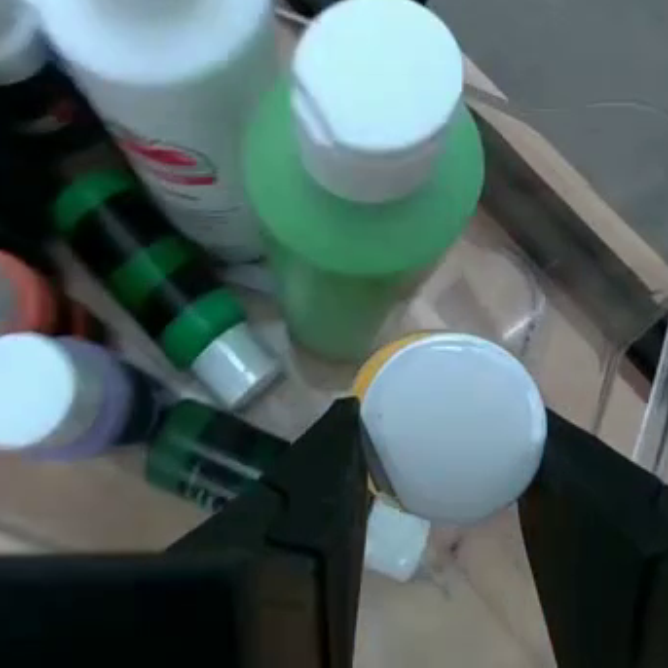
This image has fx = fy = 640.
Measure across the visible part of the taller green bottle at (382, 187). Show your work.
Physical span ≈ 4.8 cm
Edge pixels: (258, 111), (457, 234)
Span in the image = √((457 - 258)² + (234 - 111)²) = 234 px
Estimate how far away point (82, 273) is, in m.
0.26
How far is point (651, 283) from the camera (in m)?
0.27
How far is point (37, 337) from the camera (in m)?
0.15
